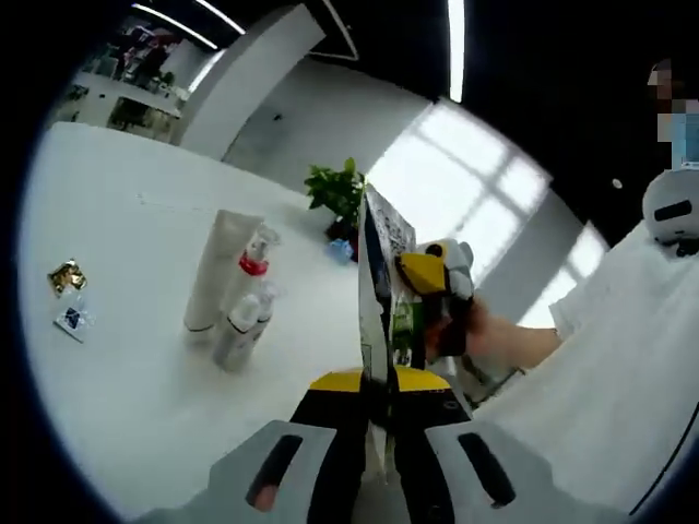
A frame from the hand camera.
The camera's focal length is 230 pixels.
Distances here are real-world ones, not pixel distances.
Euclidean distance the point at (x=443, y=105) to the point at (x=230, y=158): 3.0 metres
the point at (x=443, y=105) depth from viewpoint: 2.2 metres
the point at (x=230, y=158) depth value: 2.7 metres
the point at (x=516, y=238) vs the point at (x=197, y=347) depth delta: 1.9 metres
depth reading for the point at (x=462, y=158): 2.2 metres
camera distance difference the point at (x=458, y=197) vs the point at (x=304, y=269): 1.6 metres
